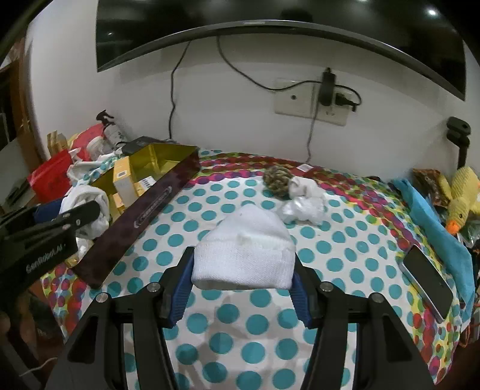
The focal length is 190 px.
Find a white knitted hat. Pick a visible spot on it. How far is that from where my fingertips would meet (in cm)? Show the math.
Where the fingertips would meet: at (240, 254), depth: about 12.9 cm
White knitted hat: at (245, 255), depth: about 8.1 cm
Ahead = object depth - fingertip depth = 8.1 - 12.9 = -4.8 cm
Right of the fingertips: about 0.2 cm
Down from the fingertips: about -1.3 cm
Total distance = sqrt(ahead^2 + right^2 + down^2) = sqrt((-4.8)^2 + 0.2^2 + (-1.3)^2) = 5.0 cm
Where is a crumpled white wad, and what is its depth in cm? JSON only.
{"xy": [304, 200], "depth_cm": 27.3}
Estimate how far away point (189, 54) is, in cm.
34.2
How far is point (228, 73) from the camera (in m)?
0.356
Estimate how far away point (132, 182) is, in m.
0.242
